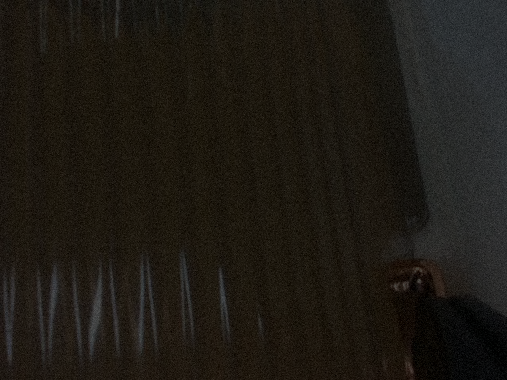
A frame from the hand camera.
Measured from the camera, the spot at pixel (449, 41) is 28.7 centimeters away.
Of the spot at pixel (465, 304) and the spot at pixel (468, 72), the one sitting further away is the spot at pixel (468, 72).
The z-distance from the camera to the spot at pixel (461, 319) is 10.3 centimeters.
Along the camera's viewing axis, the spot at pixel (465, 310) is 10.7 centimeters out.
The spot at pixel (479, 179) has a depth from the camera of 25.2 centimeters.
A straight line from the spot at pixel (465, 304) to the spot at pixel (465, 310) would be 0.4 centimeters long.
